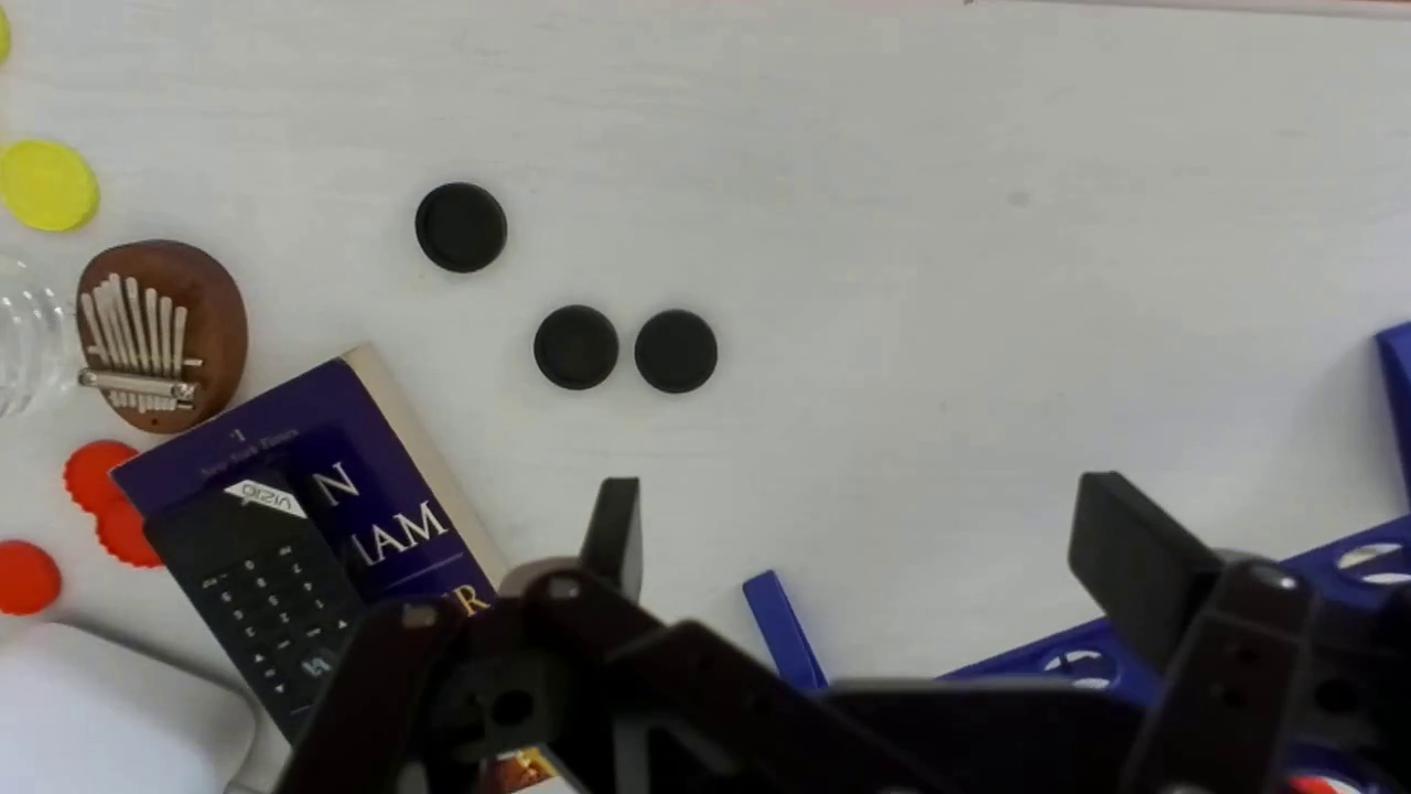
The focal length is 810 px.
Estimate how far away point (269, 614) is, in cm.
28.2
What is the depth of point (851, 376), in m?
0.316
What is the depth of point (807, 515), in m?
0.333
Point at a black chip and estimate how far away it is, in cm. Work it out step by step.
Position in the image: (463, 227)
Endpoints: (416, 228), (506, 228)
Apparent span = 506 − 416 = 90 px
Actual span ≈ 3.2 cm
Depth = focal length × actual span ÷ apparent span = 810 × 3.2 ÷ 90 = 28.8 cm
